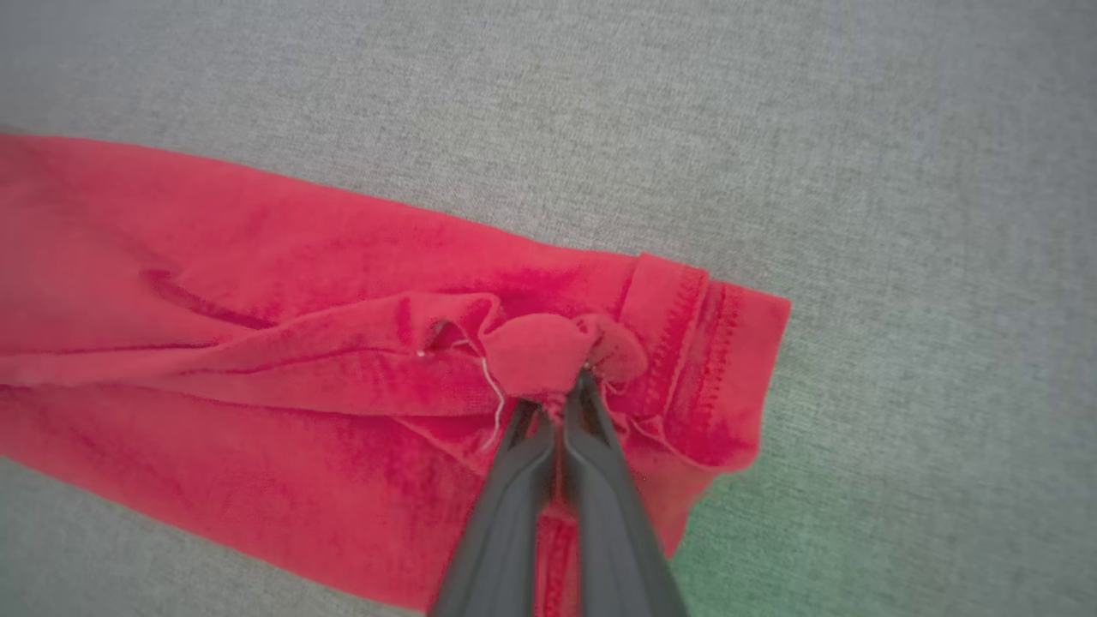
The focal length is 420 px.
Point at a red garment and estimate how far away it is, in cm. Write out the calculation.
Pixel: (257, 315)
Edges: (316, 580), (399, 204)
Apparent size = sqrt((399 - 316)**2 + (580 - 204)**2) = 385 px
Real size ~ 11.1 cm
Depth = focal length * real size / apparent size = 420 * 11.1 / 385 = 12.1 cm
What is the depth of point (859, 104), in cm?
13.3
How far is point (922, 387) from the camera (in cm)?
10.9
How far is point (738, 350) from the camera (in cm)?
10.3
